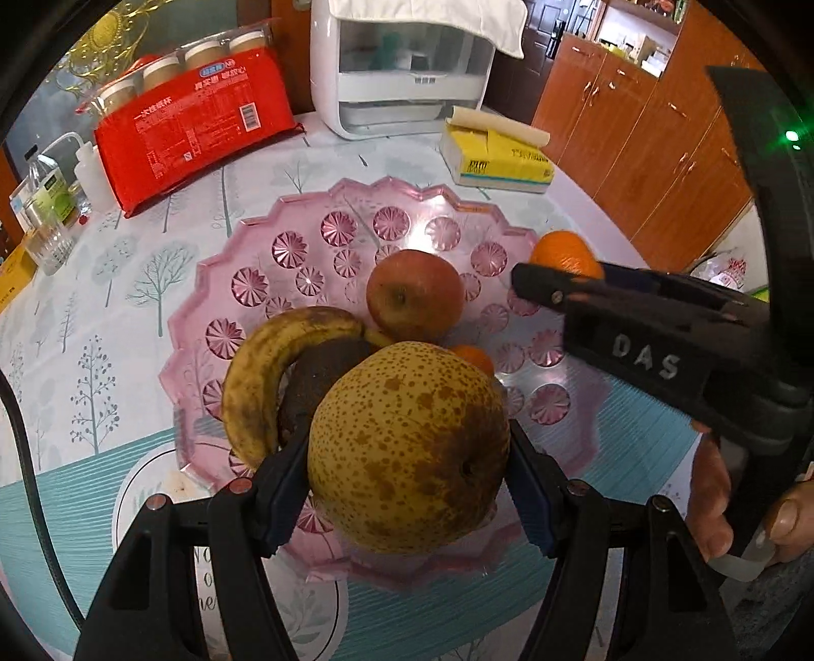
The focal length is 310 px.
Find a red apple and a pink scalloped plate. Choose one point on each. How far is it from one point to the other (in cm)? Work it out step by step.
Red apple: pixel (413, 288), depth: about 19.7 cm
Pink scalloped plate: pixel (318, 246), depth: about 23.3 cm
Offset in the image plane: about 8.5 cm
Depth offset = 23.3 - 19.7 = 3.6 cm
Total distance = sqrt(offset in the image plane^2 + depth offset^2) = sqrt(8.5^2 + 3.6^2) = 9.2 cm
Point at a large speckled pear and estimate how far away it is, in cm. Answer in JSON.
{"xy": [408, 450], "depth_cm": 7.2}
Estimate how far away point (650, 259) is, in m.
1.275
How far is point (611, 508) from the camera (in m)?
0.062
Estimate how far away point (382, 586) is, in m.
0.109
